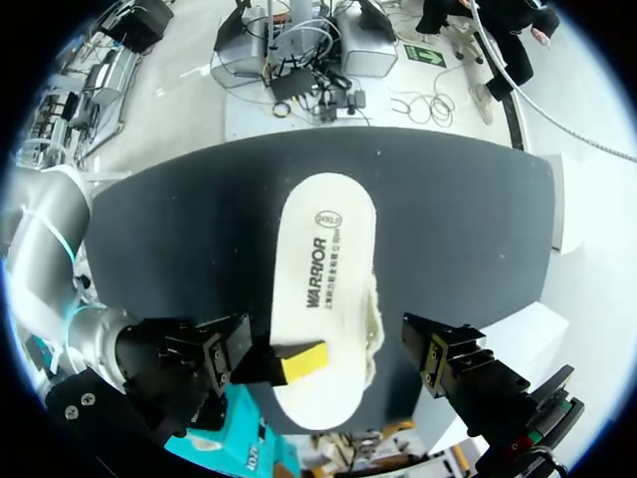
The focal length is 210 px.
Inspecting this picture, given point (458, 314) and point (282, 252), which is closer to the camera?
point (282, 252)

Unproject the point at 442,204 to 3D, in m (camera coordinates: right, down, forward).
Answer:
(0.173, -0.058, 0.269)

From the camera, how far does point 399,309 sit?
0.304 metres

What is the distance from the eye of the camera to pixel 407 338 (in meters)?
0.097

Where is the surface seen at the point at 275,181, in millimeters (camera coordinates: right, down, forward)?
(-62, -80, 255)

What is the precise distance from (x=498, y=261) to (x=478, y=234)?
0.288 ft

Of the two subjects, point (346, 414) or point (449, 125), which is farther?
point (449, 125)

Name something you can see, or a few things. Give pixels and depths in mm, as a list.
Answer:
- white insole (324, 290): 145 mm

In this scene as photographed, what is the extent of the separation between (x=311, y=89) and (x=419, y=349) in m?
1.016

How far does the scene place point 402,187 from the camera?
26.2 cm

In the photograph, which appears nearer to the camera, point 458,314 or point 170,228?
point 170,228

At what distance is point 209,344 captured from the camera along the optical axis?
0.064m

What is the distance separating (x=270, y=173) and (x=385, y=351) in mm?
336

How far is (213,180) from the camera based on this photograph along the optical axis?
25.1cm

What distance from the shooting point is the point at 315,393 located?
0.154 metres

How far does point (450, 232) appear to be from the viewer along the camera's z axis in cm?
27.9

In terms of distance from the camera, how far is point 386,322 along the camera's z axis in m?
0.309

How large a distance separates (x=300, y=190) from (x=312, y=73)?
95.2cm
